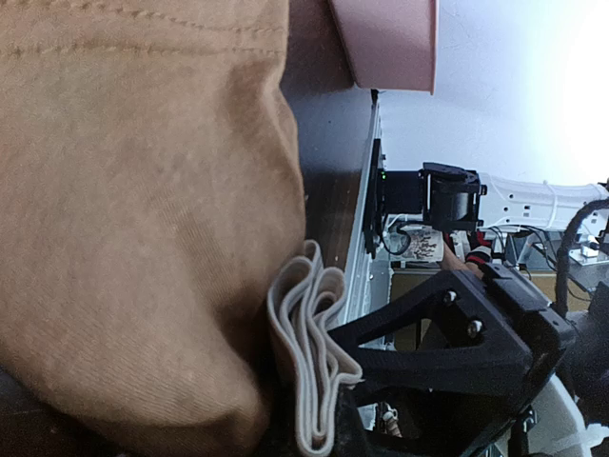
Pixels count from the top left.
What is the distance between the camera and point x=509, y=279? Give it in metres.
Roughly 0.133m from the viewpoint.
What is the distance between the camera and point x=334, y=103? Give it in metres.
Roughly 0.231m from the viewpoint.
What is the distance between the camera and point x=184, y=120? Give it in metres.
Roughly 0.071m from the viewpoint.
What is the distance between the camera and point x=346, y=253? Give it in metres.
Roughly 0.278m from the viewpoint.
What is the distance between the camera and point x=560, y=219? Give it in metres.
Roughly 0.328m from the viewpoint.
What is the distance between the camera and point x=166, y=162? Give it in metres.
Roughly 0.066m from the viewpoint.
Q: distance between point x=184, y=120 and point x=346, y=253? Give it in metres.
Best guess: 0.220m.
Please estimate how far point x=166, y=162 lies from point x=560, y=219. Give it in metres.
Looks like 0.440m.
